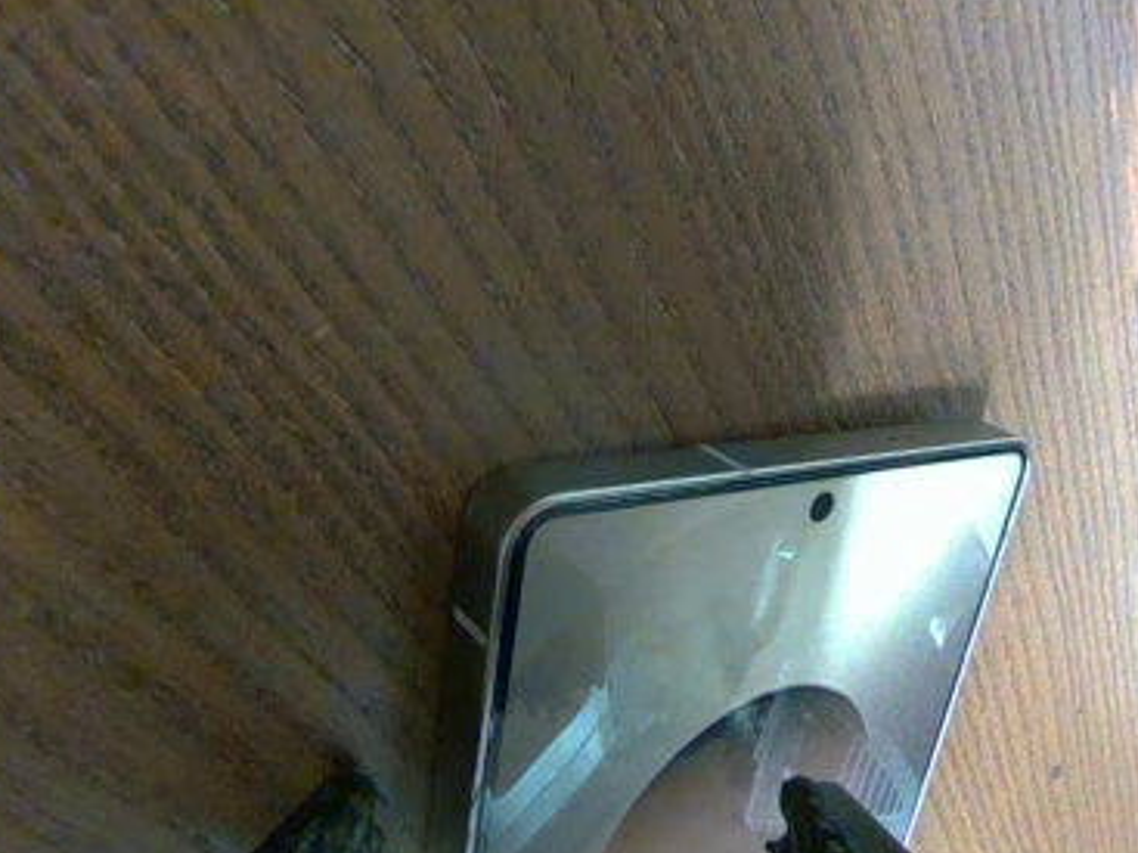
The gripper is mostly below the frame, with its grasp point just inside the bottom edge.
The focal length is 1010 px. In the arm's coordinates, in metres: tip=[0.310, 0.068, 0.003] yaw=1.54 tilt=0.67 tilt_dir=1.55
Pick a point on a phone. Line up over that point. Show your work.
Phone: at (720, 600)
Where the gripper would land: (550, 786)
Offset right in the picture ≈ 0.021 m
Offset up in the picture ≈ 0.015 m
Picture right, in the arm's axes = (cos(yaw), sin(yaw)) = (cos(1.54), sin(1.54)) = (0.031, 1.000)
Picture up, in the arm's axes = (-sin(yaw), cos(yaw)) = (-1.000, 0.031)
Move = offset right · picture right + offset up · picture up = 0.021 · (0.031, 1.000) + 0.015 · (-1.000, 0.031) = (-0.014, 0.021) m
Goal = tip + move = (0.310, 0.068) + (-0.014, 0.021) = (0.296, 0.089) m
Length of the move = √((-0.014)² + 0.021²) = 0.025 m
Lined up before the move (within 0.02 m)? 0.025 ≥ 0.02, so no
